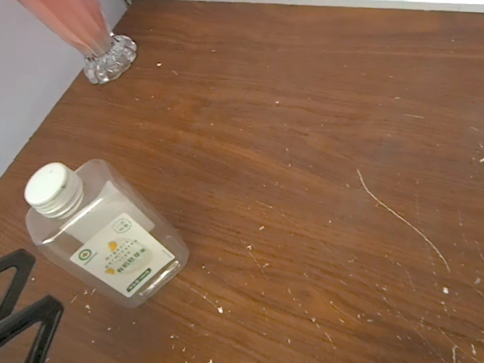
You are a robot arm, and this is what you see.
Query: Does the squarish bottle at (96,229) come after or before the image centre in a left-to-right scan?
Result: before
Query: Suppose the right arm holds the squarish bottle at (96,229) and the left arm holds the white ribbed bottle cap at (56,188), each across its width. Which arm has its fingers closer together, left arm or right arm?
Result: left arm
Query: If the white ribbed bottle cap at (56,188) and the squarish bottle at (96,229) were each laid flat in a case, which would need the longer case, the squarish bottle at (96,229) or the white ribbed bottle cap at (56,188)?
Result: the squarish bottle
